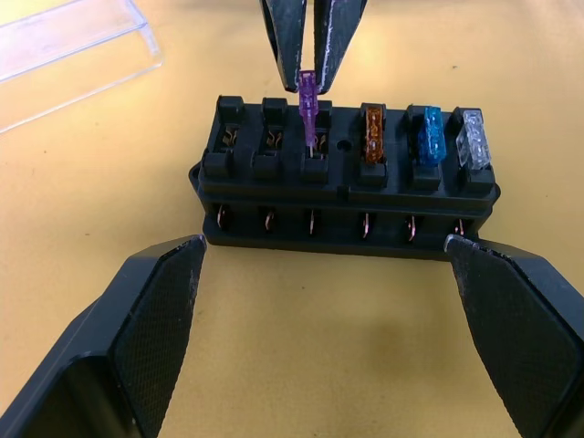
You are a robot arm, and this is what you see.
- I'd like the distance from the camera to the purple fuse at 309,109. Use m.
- 0.102 m
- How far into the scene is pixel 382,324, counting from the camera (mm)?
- 115 mm
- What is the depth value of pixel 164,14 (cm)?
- 19.1 cm
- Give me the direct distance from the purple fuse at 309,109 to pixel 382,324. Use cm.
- 7.1 cm
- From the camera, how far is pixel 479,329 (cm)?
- 8.4 cm
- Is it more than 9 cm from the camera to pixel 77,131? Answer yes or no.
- yes
